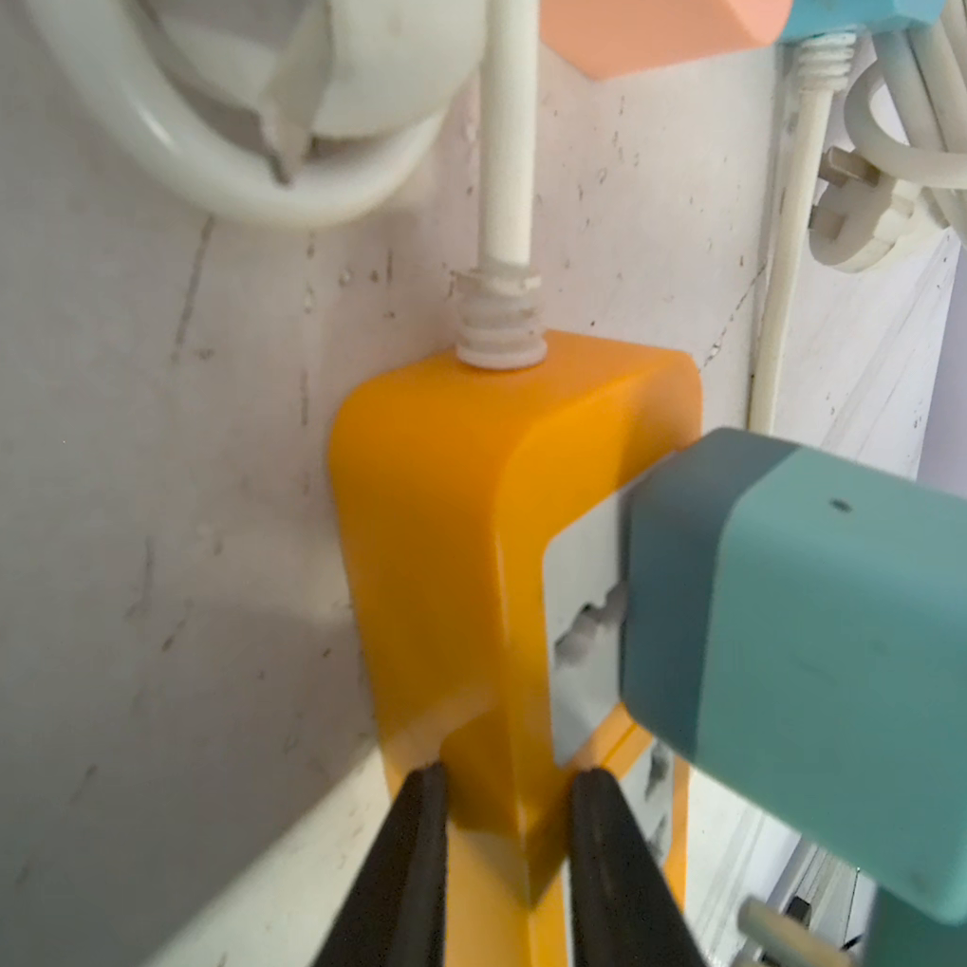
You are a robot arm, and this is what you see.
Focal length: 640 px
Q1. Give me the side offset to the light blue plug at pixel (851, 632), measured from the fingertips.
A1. right by 3.7 centimeters

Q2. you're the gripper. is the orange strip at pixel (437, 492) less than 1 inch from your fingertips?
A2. nope

